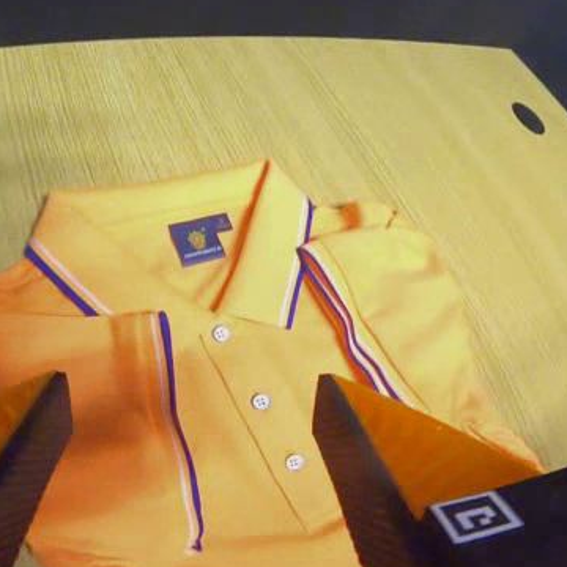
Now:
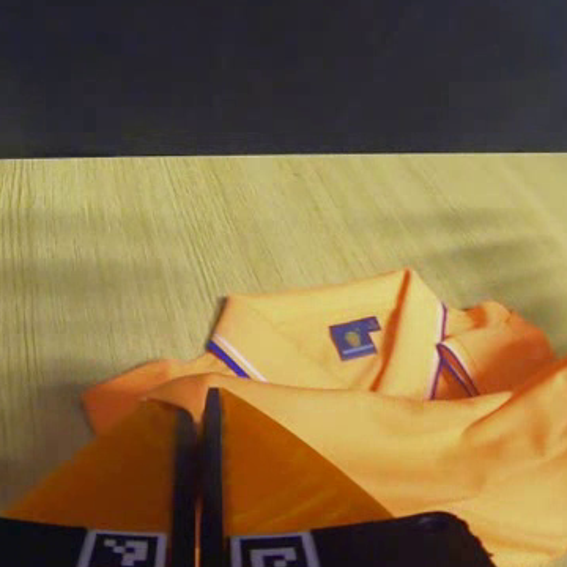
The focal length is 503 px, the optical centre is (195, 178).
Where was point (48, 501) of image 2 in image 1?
on the gripper
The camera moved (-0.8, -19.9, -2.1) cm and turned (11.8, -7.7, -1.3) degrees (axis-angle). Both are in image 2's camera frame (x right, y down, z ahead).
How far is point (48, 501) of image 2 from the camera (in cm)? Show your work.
In image 1: it moves with the camera, so can't triangulate
Estimated depth ≈ 7.9 cm
